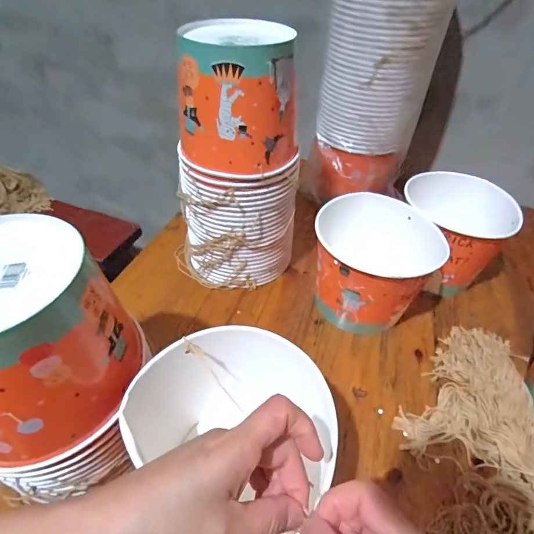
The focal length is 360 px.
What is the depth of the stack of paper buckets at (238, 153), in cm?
49.5
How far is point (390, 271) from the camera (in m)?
0.440
